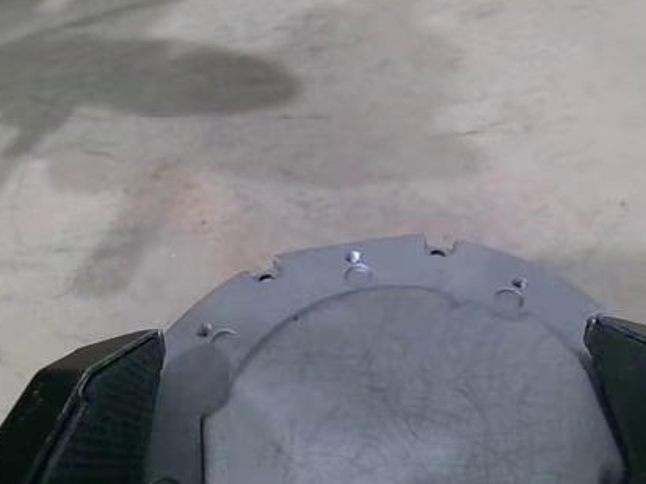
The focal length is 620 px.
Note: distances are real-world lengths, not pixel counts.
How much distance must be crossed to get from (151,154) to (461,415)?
0.15 meters

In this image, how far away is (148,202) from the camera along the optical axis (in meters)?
0.19

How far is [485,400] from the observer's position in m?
0.09

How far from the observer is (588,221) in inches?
6.40

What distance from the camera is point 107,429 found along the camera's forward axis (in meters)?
0.08

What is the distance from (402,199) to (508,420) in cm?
9.9

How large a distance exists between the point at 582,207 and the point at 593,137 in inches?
1.15

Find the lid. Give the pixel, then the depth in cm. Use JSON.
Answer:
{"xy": [408, 461], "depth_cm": 8.5}

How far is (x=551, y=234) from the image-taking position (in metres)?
0.16

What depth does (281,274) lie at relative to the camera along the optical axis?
0.378 ft

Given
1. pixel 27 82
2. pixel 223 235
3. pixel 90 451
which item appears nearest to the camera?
pixel 90 451

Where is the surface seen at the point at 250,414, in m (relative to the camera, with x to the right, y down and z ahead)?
(-0.011, 0.026, 0.091)

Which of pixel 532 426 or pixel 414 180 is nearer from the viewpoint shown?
pixel 532 426

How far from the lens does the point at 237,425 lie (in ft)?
0.29

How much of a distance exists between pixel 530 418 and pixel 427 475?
0.02 meters

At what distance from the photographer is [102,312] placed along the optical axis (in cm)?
16.7

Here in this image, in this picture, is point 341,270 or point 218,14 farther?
point 218,14

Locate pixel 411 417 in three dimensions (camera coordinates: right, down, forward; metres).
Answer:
(0.013, 0.026, 0.090)
